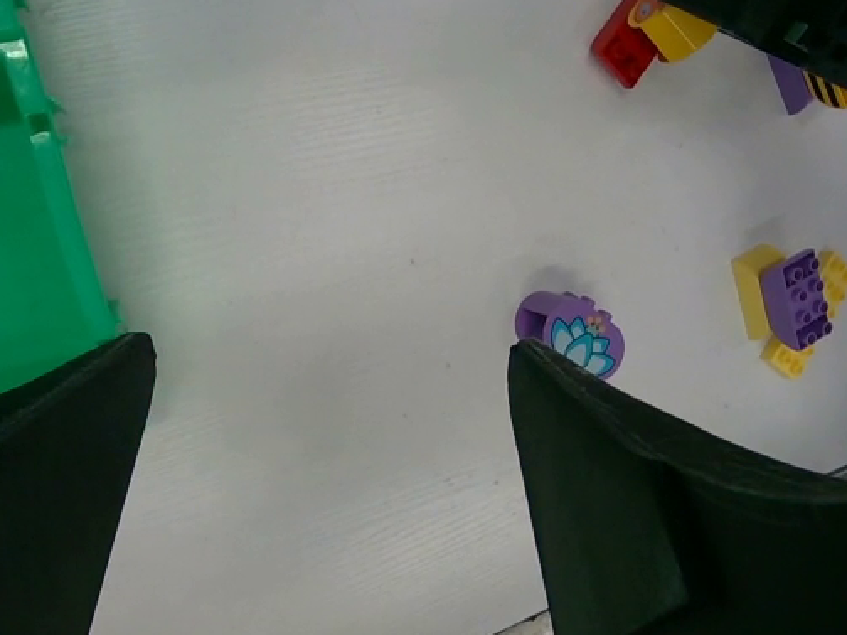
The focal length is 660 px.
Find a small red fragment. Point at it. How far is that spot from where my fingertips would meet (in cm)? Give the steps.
Where the fingertips would meet: at (326, 349), depth ~ 14.9 cm
Small red fragment: at (623, 46), depth ~ 38.0 cm
Ahead = object depth - fingertip depth = 38.0 - 14.9 = 23.1 cm
Right of the fingertips ~ 16.5 cm
Down from the fingertips ~ -15.0 cm
Distance = sqrt(ahead**2 + right**2 + down**2) = sqrt(23.1**2 + 16.5**2 + (-15.0)**2) = 32.1 cm
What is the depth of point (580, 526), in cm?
10.2
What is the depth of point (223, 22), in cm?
32.8
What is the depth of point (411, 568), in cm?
40.7
